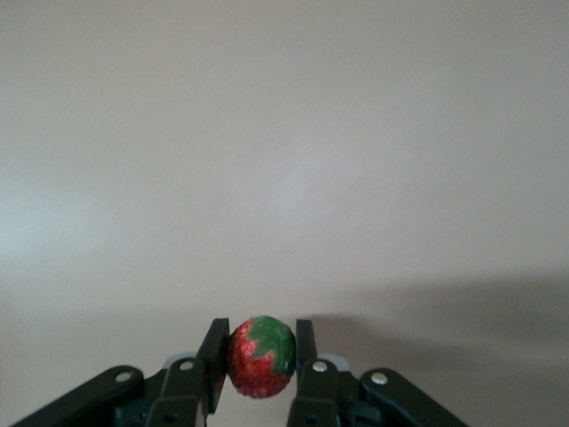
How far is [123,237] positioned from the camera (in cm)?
26.1

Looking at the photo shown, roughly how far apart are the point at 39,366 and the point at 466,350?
0.321 m

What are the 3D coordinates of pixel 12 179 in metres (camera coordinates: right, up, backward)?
(-0.247, 0.032, -0.307)

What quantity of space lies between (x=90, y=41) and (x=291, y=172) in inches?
8.46

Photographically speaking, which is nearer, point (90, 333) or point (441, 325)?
point (441, 325)

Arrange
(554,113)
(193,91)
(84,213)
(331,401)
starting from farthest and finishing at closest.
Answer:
1. (84,213)
2. (193,91)
3. (554,113)
4. (331,401)

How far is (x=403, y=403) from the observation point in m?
0.097

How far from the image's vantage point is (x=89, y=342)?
266mm

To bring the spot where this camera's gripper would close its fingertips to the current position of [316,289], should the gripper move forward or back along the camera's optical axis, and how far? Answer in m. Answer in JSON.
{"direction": "forward", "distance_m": 0.045}

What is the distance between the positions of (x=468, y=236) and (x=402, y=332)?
0.064m

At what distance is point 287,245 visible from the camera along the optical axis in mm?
216

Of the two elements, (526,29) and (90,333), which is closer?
(526,29)

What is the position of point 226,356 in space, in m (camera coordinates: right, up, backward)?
(-0.025, -0.059, -0.142)

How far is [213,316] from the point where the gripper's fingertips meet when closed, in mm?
78

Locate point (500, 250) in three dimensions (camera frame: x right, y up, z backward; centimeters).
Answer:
(11.1, -1.8, -17.6)

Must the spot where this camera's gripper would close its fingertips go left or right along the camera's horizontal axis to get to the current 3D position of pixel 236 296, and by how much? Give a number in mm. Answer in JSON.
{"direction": "left", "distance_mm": 23}

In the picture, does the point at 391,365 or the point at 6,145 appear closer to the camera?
the point at 391,365

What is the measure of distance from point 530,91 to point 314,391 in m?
0.181

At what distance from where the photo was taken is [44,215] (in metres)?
0.290

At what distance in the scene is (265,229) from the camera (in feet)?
0.729

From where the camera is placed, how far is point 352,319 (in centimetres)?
20.0

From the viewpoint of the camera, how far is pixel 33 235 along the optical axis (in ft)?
0.963

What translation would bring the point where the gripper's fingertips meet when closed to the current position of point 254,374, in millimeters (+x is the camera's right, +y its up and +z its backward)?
(-1, -1, 32)

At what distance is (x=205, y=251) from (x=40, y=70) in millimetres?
233

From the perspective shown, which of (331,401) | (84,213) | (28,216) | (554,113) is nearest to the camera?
(331,401)

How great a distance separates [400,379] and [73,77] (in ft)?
1.078

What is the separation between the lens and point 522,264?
172 millimetres
